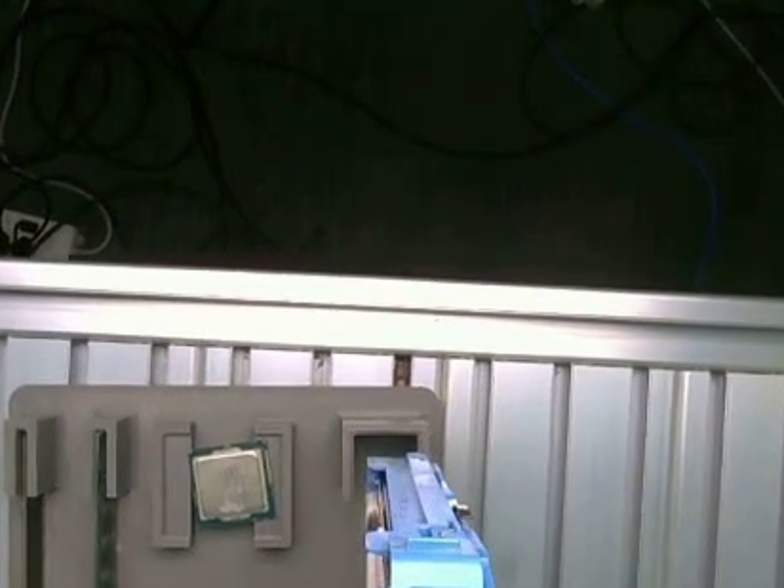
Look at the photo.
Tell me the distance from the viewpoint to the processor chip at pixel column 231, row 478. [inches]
13.7 in
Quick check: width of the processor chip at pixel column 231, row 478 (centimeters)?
3.5 cm
